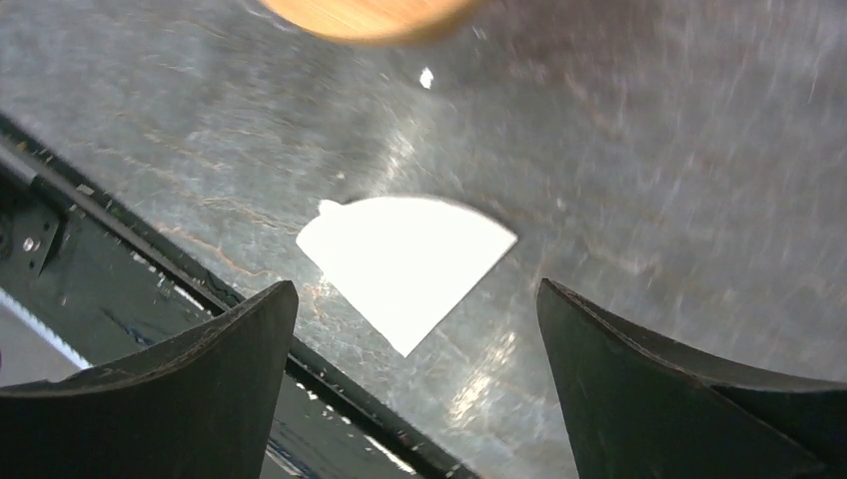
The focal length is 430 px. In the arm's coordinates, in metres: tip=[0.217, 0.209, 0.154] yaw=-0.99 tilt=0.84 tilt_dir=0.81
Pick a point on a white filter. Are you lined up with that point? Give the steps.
White filter: pixel (404, 249)
Going straight down, the gripper lands at: (472, 251)
Gap right in the image ≈ -0.048 m
Gap up in the image ≈ 0.000 m
Image right, in the arm's axes = (cos(yaw), sin(yaw)) = (cos(-0.99), sin(-0.99)) = (0.549, -0.836)
Image up, in the arm's axes = (-sin(yaw), cos(yaw)) = (0.836, 0.549)
Move = gap right × image right + gap up × image up = -0.048 × (0.549, -0.836) + 0.000 × (0.836, 0.549) = (-0.026, 0.040) m
Target = tip + move = (0.217, 0.209) + (-0.026, 0.040) = (0.191, 0.249) m
Distance to move = √((-0.026)² + 0.040²) = 0.048 m
Lined up (within 0.02 m)? 0.048 ≥ 0.02, so no
